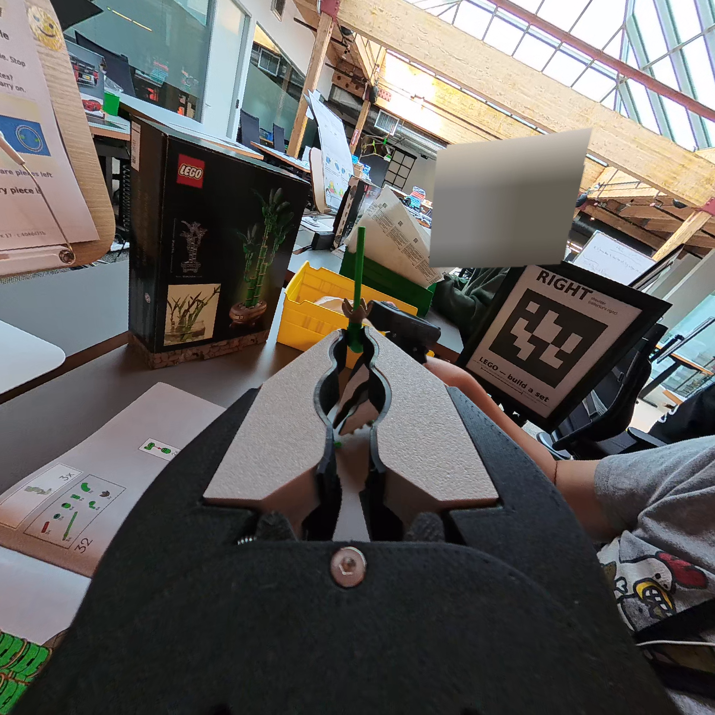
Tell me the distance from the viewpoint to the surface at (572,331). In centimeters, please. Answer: 57.3
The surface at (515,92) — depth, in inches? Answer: 195.6
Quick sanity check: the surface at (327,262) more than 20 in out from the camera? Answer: yes
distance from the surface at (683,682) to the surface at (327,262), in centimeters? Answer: 103.2
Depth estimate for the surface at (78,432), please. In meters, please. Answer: 0.287
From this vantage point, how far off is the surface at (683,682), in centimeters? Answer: 24.1
